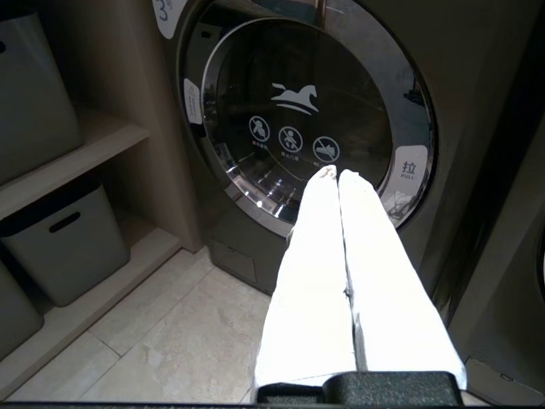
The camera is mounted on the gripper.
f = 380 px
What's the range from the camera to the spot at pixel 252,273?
around 112.8cm
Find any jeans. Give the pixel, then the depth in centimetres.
not in the image
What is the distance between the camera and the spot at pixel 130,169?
around 121.3cm
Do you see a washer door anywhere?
yes
